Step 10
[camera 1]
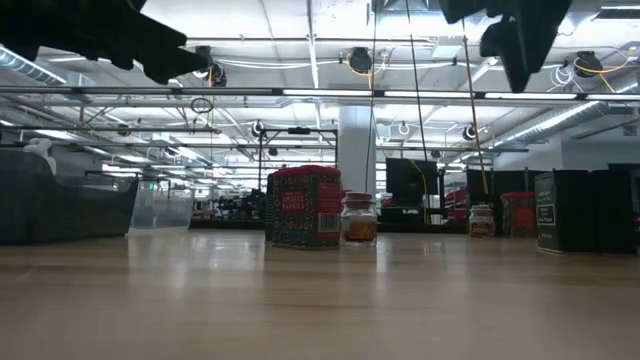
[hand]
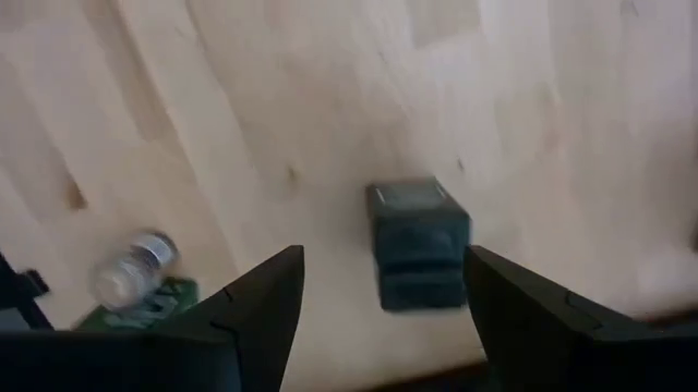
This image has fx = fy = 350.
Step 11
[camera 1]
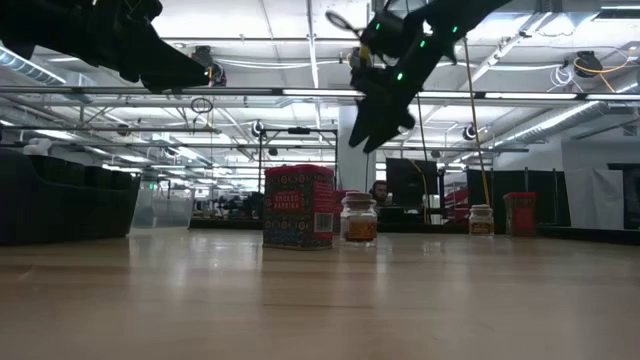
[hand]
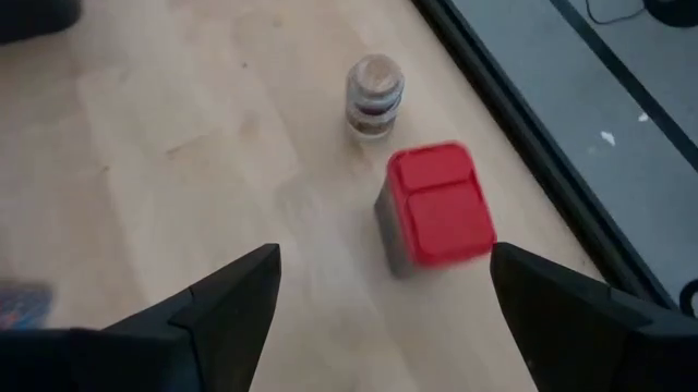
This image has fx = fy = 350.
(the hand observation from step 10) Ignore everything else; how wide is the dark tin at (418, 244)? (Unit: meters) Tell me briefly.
Something like 0.056 m.
